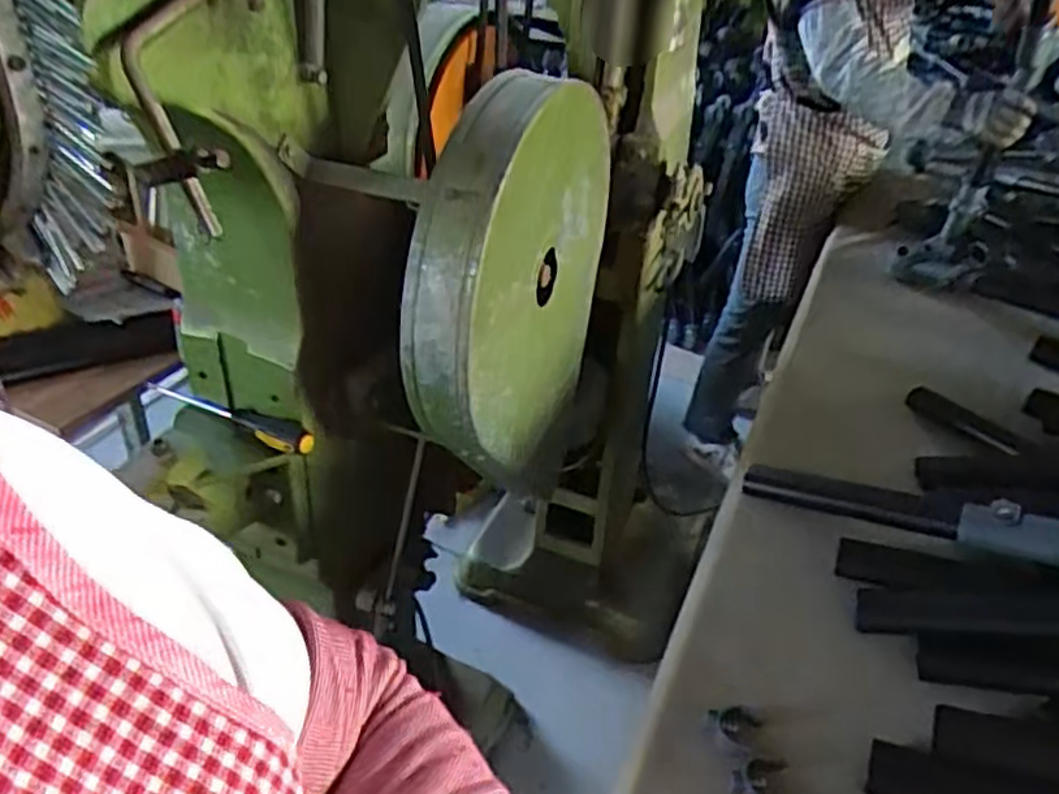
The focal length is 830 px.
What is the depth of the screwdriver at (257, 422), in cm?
93.4
